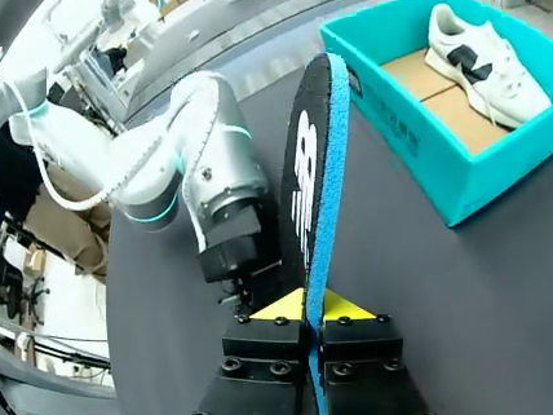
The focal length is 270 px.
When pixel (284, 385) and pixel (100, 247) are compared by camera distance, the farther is pixel (100, 247).
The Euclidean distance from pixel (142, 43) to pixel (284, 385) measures 4306 mm.
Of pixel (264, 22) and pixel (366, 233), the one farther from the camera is pixel (264, 22).
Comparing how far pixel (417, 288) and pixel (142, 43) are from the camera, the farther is pixel (142, 43).
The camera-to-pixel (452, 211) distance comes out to 265 mm.
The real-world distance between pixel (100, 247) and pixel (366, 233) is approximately 1423 mm.
